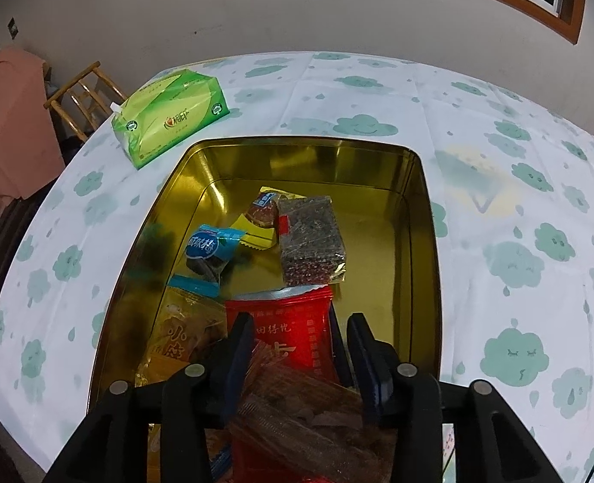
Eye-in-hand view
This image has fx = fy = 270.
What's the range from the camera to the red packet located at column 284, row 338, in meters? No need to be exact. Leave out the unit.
0.12
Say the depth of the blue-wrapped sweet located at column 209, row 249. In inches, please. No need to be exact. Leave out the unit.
6
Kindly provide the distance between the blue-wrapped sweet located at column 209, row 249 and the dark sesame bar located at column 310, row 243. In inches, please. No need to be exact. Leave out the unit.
3
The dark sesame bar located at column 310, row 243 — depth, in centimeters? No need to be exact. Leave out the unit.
14
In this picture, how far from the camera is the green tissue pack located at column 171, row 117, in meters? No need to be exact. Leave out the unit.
0.25
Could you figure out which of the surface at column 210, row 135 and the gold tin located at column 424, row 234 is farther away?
surface at column 210, row 135
